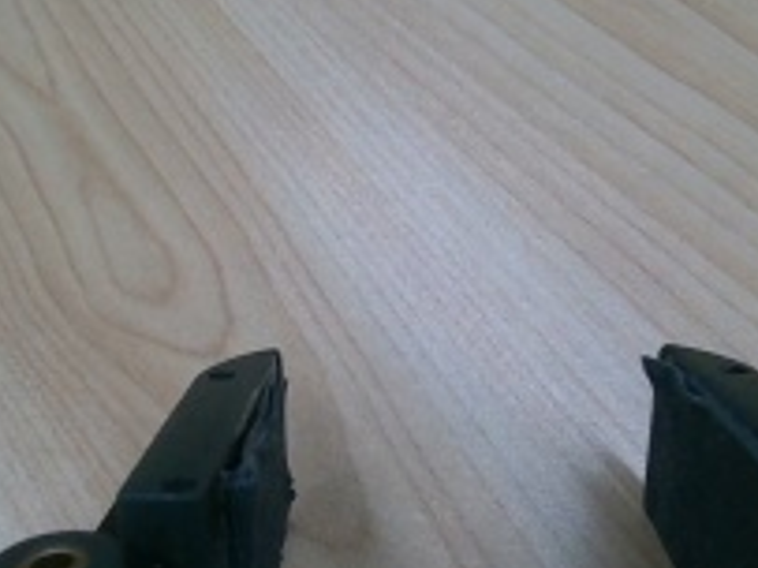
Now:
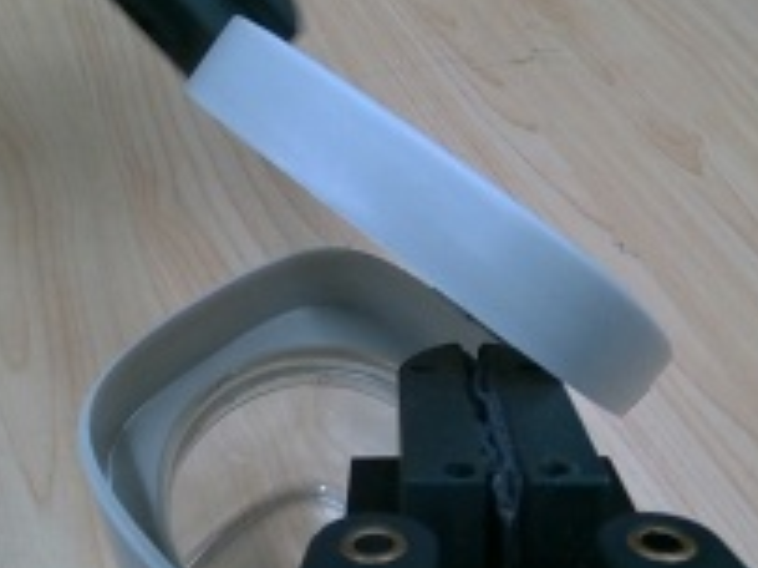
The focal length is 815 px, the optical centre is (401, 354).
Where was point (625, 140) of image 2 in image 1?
out of view
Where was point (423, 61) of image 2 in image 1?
out of view
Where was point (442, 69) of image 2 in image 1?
out of view
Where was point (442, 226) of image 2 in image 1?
out of view
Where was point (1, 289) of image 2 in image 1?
out of view
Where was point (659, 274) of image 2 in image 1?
out of view
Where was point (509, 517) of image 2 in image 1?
on the gripper
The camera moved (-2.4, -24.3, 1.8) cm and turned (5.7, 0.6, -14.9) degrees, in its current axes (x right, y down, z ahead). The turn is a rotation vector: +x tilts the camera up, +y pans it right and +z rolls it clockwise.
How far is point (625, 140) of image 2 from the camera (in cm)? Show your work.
Match in image 1: out of view, so can't triangulate
Depth ~ 37.3 cm
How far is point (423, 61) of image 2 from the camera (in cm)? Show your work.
Match in image 1: out of view, so can't triangulate
Depth ~ 38.5 cm
